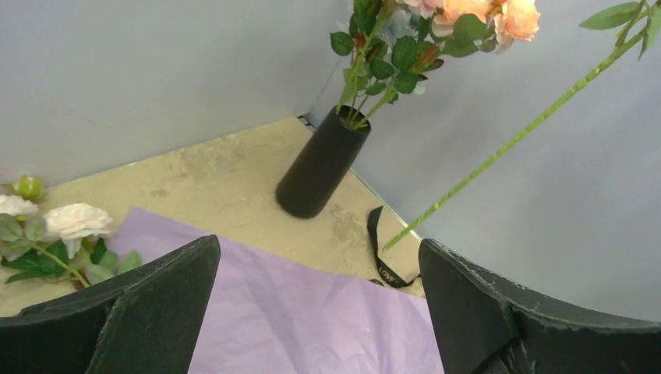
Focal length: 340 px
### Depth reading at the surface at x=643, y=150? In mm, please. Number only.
537

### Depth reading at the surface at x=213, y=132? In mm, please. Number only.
646

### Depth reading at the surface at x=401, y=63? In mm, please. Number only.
464

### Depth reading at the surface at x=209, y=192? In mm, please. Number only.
575

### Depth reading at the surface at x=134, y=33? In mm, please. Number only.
394

